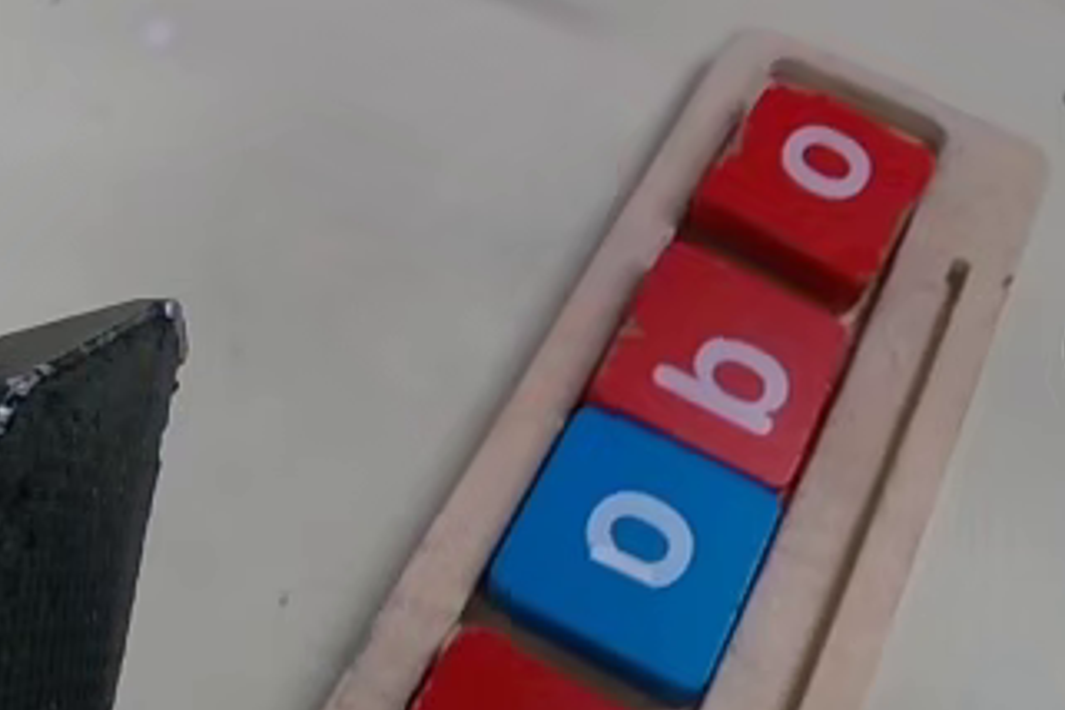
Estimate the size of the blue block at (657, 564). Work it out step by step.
True span ≈ 3.2 cm
Endpoints: (524, 497), (741, 606)
Span in pixels = √((741 − 524)² + (606 − 497)²) = 243 px
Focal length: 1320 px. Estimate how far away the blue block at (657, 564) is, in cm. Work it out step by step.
Depth = focal length × true span ÷ span in pixels = 1320 × 3.2 ÷ 243 = 17.4 cm
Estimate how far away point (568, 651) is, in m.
0.169
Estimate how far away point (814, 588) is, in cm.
17.8
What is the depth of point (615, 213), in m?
0.216
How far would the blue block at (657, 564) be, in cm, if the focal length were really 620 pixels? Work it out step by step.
Depth = focal length × true span ÷ span in pixels = 620 × 3.2 ÷ 243 = 8.2 cm
